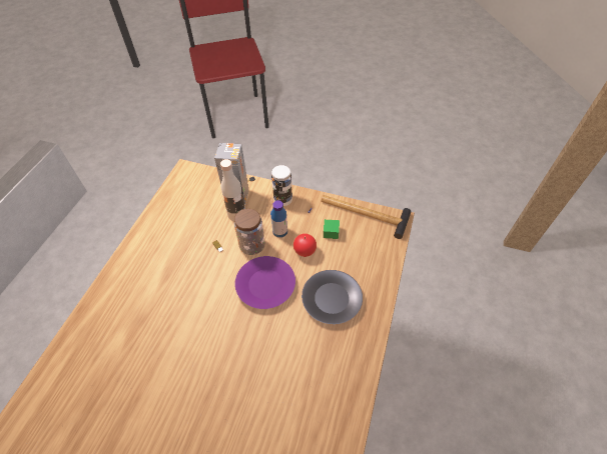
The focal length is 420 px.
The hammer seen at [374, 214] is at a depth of 1.34 m.
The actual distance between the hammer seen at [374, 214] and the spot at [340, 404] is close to 0.59 m.
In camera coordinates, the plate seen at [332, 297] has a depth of 1.18 m.
